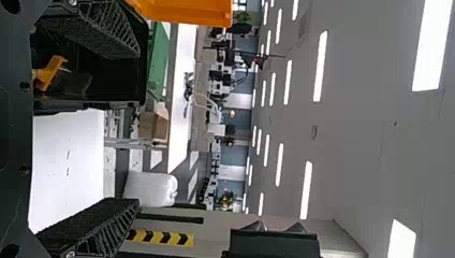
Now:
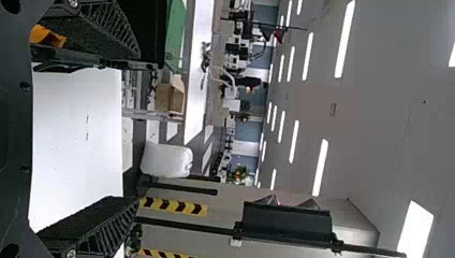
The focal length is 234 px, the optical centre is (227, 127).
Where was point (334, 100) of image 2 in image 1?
[314, 122]
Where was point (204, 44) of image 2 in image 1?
[186, 74]
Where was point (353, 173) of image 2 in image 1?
[338, 194]
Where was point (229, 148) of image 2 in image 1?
[215, 173]
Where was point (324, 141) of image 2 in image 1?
[308, 163]
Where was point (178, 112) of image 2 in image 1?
[162, 139]
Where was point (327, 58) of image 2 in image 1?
[306, 83]
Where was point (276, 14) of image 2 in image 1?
[256, 43]
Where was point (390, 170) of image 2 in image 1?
[371, 189]
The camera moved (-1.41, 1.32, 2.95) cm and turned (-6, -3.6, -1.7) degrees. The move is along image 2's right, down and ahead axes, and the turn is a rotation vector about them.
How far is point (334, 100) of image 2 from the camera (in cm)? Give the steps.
In image 1: (314, 122)
Lens distortion: small
With the camera's turn undone = (314, 122) rotated by (6, 3.6, 1.7) degrees = (332, 100)
Shift in x = 332 - 334 = -2 px, too small to triangulate
Estimated depth ≈ 424.8 cm
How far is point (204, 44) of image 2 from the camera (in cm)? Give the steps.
In image 1: (186, 74)
Lens distortion: small
With the camera's turn undone = (186, 74) rotated by (6, 3.6, 1.7) degrees = (202, 47)
Shift in y = 47 - 44 = 3 px, too small to triangulate
Estimated depth ≈ 160.1 cm
